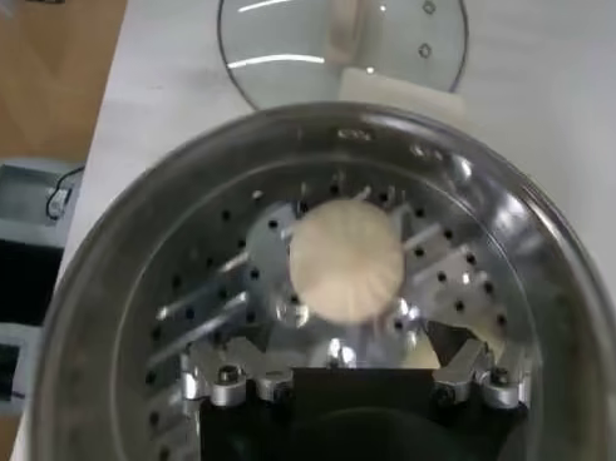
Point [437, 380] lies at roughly 6 in from the camera.
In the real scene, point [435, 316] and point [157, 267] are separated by 7 in, point to point.
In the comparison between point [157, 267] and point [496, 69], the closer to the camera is point [157, 267].
